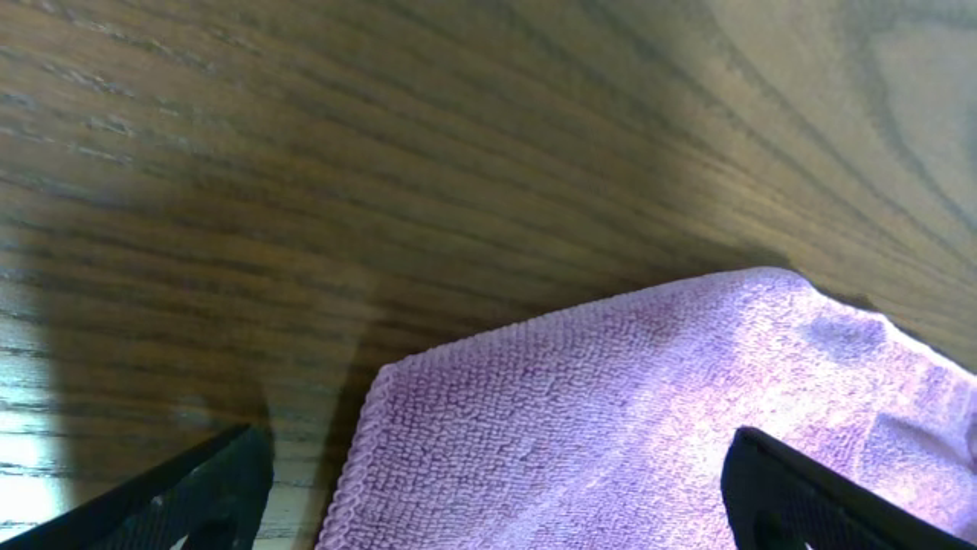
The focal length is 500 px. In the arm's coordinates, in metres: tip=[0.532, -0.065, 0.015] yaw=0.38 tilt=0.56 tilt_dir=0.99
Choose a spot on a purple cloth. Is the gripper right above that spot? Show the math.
Purple cloth: pixel (544, 433)
Going straight down, the gripper lands at: (467, 431)
Error right in the picture ≈ 0.019 m
Error up in the picture ≈ -0.004 m
Picture right, in the arm's axes = (cos(yaw), sin(yaw)) = (cos(0.38), sin(0.38)) = (0.929, 0.371)
Picture up, in the arm's axes = (-sin(yaw), cos(yaw)) = (-0.371, 0.929)
Move = error right × picture right + error up × picture up = 0.019 × (0.929, 0.371) + (-0.004) × (-0.371, 0.929) = (0.019, 0.003) m
New position = tip + move = (0.532, -0.065) + (0.019, 0.003) = (0.551, -0.062) m
Distance to move = √(0.019² + 0.003²) = 0.019 m
Lined up (within 0.02 m)? 0.019 < 0.02, so yes
